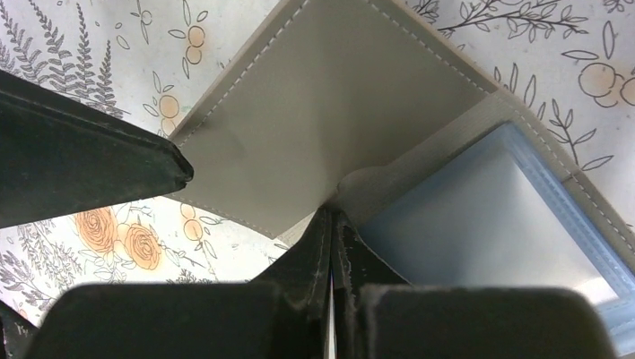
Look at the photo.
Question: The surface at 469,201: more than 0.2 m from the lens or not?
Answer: no

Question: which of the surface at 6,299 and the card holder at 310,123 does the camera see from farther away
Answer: Of the surface at 6,299 and the card holder at 310,123, the camera is farther from the surface at 6,299.

